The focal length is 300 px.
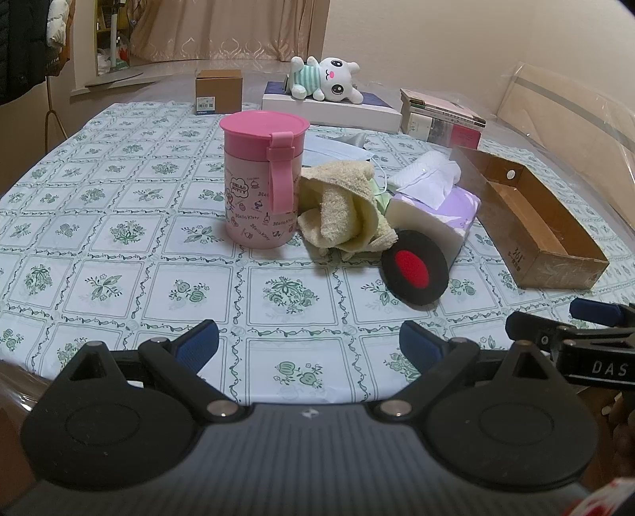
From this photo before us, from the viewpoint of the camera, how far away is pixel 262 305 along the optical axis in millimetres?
269

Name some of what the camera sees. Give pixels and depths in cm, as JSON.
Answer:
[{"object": "white plush toy", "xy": [326, 77], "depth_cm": 62.2}, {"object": "blue face mask", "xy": [337, 149], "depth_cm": 41.9}, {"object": "empty cardboard box", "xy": [556, 238], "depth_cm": 43.1}, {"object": "cream towel", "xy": [341, 206], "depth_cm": 27.7}, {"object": "purple tissue pack", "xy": [443, 208], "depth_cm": 30.5}, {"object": "pink lidded cup", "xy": [260, 179], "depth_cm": 27.3}]

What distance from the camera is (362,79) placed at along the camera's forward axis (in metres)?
1.372

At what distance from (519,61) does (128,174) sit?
2.136 meters

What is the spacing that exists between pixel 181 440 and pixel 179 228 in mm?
321

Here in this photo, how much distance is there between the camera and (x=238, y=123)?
0.266 metres

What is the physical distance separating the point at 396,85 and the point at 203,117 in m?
1.202

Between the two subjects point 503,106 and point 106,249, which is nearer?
point 106,249

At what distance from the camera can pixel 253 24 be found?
1646 mm

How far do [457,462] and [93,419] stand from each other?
3.00 inches

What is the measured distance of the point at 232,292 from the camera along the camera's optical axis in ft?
0.900

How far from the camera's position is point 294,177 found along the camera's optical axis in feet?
0.955

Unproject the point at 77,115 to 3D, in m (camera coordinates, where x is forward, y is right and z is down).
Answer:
(1.188, -1.355, -0.794)

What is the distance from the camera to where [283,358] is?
0.760 feet

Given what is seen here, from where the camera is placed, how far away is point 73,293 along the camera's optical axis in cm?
23.5

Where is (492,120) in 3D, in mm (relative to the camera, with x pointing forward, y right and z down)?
(1333, 1042, -751)

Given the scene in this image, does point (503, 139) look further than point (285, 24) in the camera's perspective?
No

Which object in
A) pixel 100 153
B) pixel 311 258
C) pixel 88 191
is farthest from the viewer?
pixel 100 153
